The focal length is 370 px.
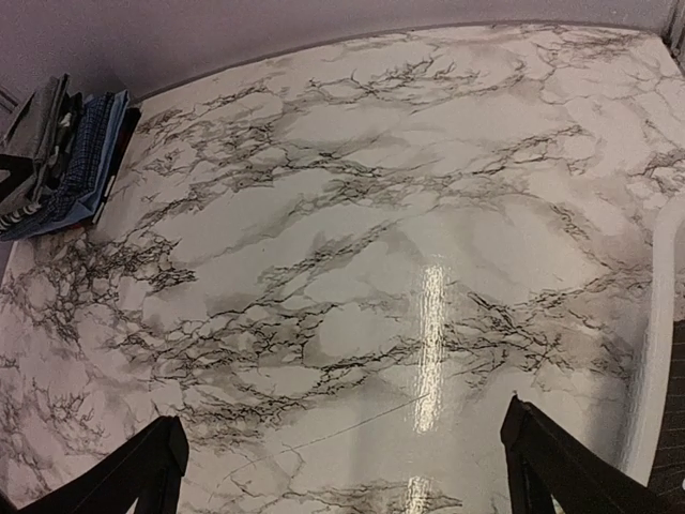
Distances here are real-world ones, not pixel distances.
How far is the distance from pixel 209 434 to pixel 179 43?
0.524m

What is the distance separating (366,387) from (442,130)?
239 millimetres

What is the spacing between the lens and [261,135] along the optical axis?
0.400 metres

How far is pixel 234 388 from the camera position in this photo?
11.60 inches

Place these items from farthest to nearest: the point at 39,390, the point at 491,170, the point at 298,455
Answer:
the point at 39,390
the point at 491,170
the point at 298,455

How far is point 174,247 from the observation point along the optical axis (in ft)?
1.239

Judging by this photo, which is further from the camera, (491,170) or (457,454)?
(491,170)

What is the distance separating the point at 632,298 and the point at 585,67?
25.6 centimetres

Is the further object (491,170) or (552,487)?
(491,170)

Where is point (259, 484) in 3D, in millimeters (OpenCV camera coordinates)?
(-60, 187, 255)

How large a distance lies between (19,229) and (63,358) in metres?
0.238

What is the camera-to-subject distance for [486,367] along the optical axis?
24.0 centimetres

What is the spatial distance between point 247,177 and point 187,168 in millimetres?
99

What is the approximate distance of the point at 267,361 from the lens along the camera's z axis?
29.5 centimetres

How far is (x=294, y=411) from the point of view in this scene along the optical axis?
10.69 inches

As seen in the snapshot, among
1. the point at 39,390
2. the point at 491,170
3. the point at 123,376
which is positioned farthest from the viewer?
the point at 39,390

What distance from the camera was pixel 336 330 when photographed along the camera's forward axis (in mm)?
287

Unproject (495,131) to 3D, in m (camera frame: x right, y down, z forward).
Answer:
(0.150, -0.114, 0.309)

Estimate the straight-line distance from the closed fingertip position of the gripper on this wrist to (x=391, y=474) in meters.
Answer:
0.179

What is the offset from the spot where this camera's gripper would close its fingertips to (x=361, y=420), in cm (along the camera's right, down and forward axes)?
(1.9, 7.1, 16.1)

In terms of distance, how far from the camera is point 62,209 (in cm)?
40.6

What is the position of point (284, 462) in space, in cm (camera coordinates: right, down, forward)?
(-3.9, 16.4, 25.7)

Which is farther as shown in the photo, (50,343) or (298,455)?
(50,343)

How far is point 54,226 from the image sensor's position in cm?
44.4

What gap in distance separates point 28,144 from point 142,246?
10.11 inches

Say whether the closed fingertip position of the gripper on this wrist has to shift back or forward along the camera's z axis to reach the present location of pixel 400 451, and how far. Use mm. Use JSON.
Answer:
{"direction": "forward", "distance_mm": 143}

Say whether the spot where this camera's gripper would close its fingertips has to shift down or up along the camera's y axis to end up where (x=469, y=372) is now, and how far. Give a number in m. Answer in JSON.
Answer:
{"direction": "down", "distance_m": 0.033}
